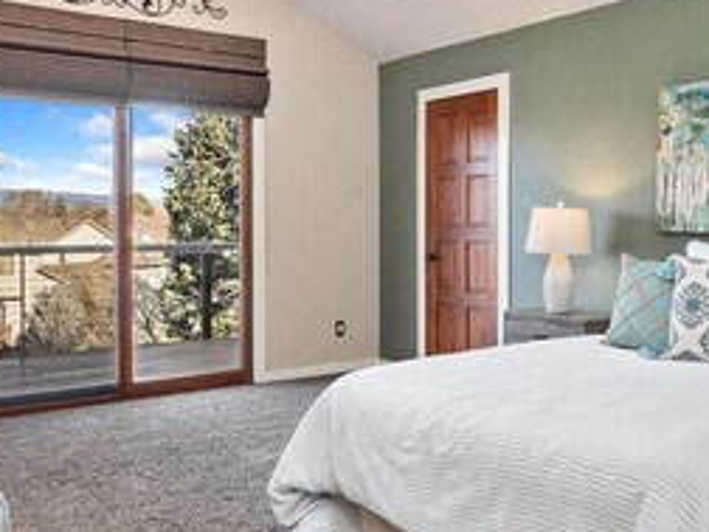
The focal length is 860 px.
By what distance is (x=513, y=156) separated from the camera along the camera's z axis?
211 inches

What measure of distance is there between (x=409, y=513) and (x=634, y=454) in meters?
0.82

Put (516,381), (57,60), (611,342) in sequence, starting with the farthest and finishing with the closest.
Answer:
(57,60), (611,342), (516,381)

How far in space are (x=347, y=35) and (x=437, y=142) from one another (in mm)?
1058

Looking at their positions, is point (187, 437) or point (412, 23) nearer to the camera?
point (187, 437)

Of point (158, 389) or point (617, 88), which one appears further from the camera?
point (158, 389)

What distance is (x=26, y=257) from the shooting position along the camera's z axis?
5427mm

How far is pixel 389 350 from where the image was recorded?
6622 millimetres

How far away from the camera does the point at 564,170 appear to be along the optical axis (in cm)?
498

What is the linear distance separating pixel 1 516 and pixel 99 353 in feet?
13.3

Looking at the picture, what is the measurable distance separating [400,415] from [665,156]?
91.7 inches

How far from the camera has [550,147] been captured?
200 inches

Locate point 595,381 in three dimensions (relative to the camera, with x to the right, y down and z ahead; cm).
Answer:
(81, 38, 281)

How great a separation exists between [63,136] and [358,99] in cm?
215

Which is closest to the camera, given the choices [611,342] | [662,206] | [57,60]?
[611,342]

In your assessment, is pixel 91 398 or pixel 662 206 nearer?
pixel 662 206

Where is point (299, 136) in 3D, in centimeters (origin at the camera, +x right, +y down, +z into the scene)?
(-37, -94, 627)

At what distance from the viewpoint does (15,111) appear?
17.6 ft

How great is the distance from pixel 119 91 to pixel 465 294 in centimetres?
260

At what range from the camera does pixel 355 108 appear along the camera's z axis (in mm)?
6518

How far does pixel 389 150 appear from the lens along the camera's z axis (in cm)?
651

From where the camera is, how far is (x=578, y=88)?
4851 mm

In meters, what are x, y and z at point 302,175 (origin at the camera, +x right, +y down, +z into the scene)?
(-0.36, -0.66, 6.31)
